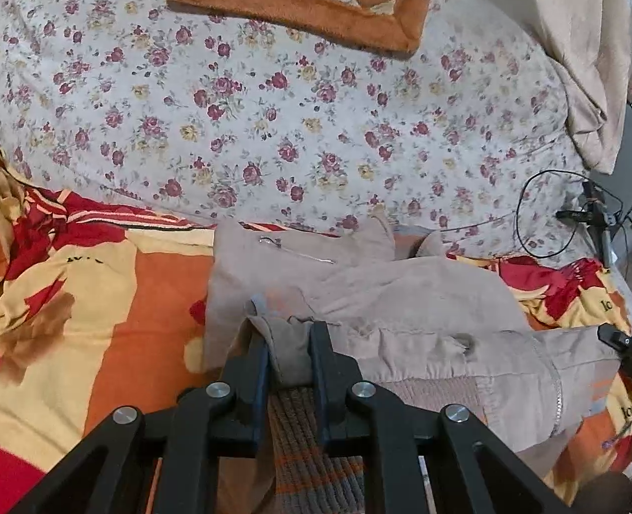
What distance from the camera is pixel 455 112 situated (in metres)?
0.481

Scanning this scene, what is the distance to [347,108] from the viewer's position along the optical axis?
431mm

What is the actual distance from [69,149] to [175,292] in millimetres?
282

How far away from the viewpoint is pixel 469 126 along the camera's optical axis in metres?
0.496

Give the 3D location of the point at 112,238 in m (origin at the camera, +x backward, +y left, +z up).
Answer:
(-0.327, 0.256, 0.023)

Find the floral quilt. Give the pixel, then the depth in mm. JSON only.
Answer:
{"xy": [255, 115], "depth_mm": 388}

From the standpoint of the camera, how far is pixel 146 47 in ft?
1.043

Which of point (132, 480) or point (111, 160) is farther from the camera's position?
point (111, 160)

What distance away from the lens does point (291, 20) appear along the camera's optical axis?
0.345 metres

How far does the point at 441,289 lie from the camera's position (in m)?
0.349

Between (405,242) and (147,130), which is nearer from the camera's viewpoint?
(147,130)

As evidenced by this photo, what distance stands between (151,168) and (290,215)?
209 millimetres

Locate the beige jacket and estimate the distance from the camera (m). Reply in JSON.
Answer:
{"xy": [410, 294], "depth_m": 0.327}

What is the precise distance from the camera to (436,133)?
1.607 feet

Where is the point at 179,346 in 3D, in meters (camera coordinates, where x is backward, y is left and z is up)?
(-0.249, 0.122, -0.081)

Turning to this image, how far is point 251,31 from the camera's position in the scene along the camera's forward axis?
0.346 meters

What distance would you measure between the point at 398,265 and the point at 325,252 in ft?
0.307

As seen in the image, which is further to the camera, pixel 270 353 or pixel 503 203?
pixel 503 203

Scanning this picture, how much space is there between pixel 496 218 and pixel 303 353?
571 mm

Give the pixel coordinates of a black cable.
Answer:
(517, 217)
